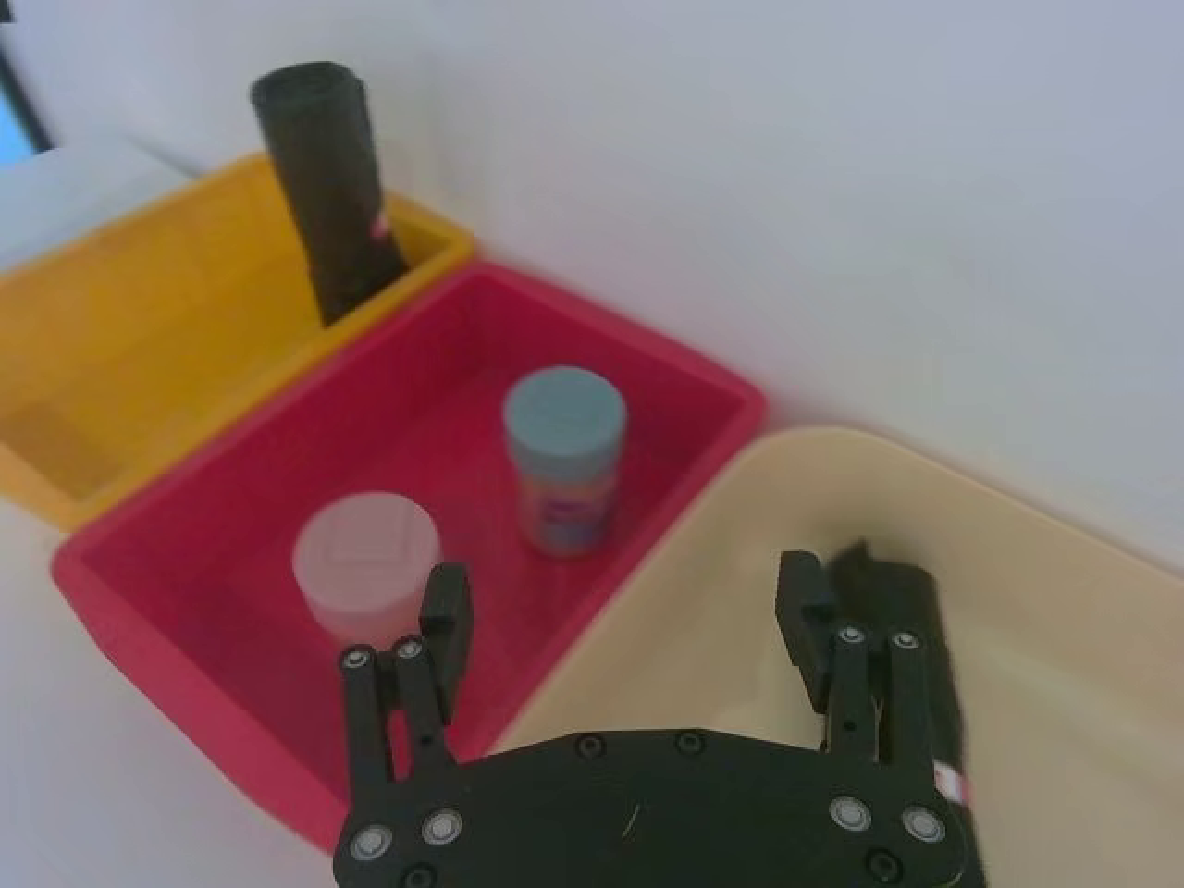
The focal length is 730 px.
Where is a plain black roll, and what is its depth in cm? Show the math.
Pixel: (309, 106)
Edges: (298, 65), (373, 295)
Span in pixels = √((373 − 298)² + (295 − 65)²) = 242 px
Actual span ≈ 10.9 cm
Distance from the camera = focal length × actual span ÷ span in pixels = 730 × 10.9 ÷ 242 = 32.9 cm
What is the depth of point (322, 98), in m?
0.30
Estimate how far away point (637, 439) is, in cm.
37.9
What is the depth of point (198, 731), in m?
0.22
